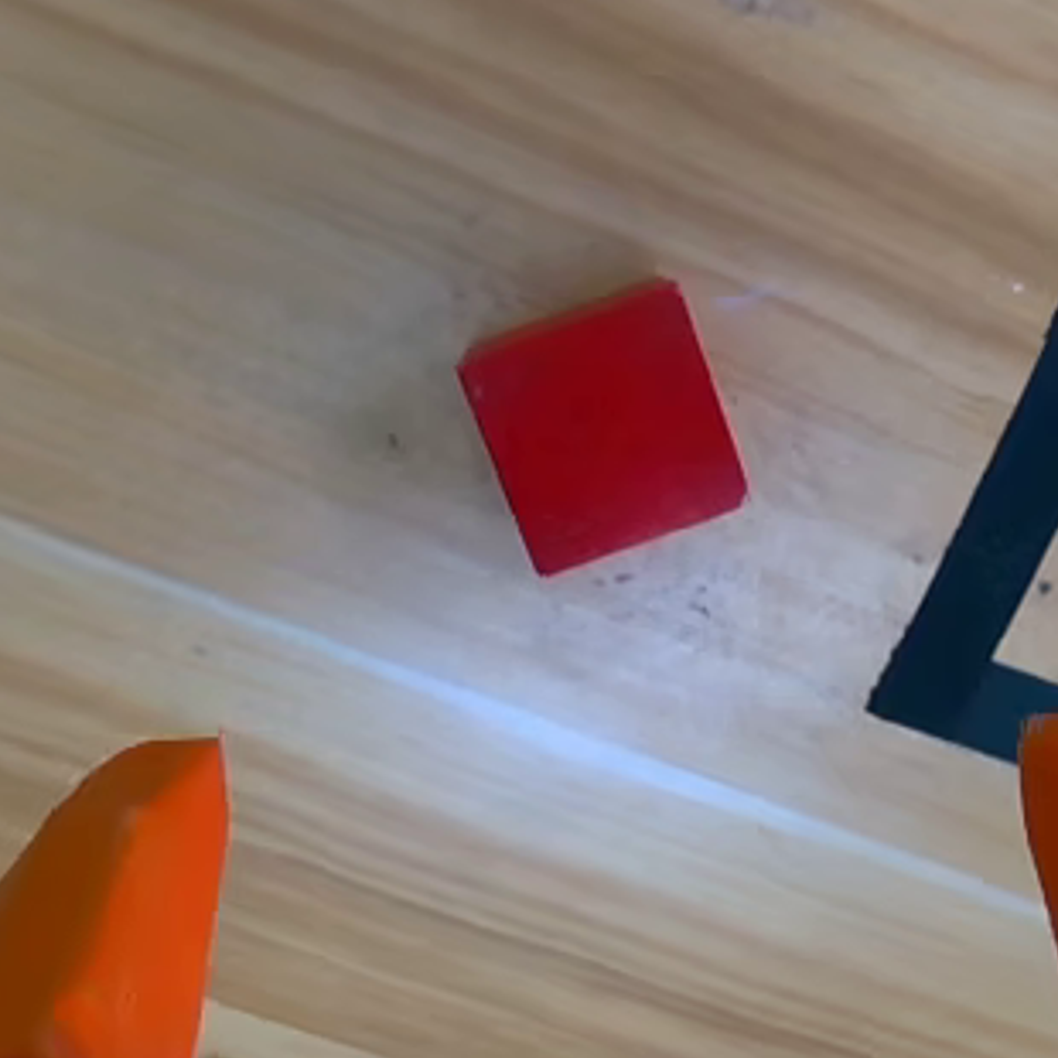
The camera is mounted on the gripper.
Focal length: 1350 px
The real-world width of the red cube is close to 40 mm.
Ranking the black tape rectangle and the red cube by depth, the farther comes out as the black tape rectangle.
